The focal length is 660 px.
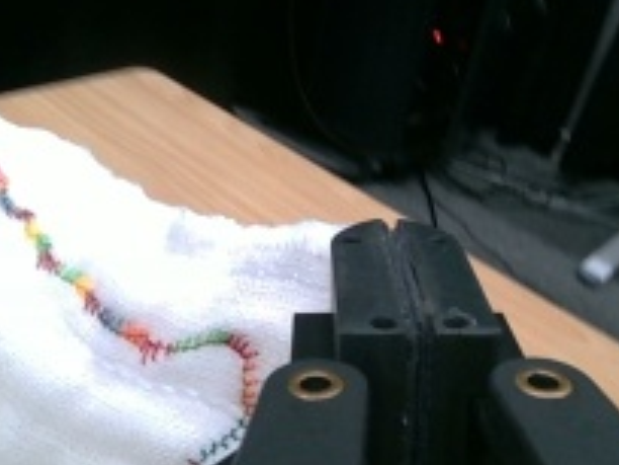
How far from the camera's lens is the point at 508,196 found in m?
2.028

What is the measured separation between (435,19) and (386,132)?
0.995 feet

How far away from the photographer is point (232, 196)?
56.3 cm

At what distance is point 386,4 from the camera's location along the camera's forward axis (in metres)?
1.506

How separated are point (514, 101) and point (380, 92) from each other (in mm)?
811

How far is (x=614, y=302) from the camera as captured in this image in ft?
5.466

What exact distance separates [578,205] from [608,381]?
1.701 meters

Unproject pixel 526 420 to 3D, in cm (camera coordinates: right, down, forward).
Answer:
(2.1, 1.8, 6.3)

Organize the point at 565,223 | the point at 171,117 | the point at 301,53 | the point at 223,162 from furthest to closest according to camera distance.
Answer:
the point at 565,223 > the point at 301,53 > the point at 171,117 > the point at 223,162

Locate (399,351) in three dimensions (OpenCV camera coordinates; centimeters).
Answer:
(1.0, 1.4, 7.6)

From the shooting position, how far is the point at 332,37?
160.5 centimetres

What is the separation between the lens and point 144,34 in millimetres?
1333

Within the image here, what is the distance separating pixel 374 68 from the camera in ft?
5.250

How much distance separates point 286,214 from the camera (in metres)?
0.555

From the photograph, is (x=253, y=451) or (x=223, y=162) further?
(x=223, y=162)

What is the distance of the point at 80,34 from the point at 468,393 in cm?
129.8

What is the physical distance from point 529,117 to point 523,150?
0.123 metres

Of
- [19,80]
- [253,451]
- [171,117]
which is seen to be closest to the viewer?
[253,451]

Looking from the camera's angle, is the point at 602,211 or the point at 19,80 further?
the point at 602,211

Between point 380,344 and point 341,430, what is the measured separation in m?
0.016

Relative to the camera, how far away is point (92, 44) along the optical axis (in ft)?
4.137

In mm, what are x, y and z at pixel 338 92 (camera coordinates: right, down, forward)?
(75, -356, 1676)

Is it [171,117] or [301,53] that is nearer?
[171,117]
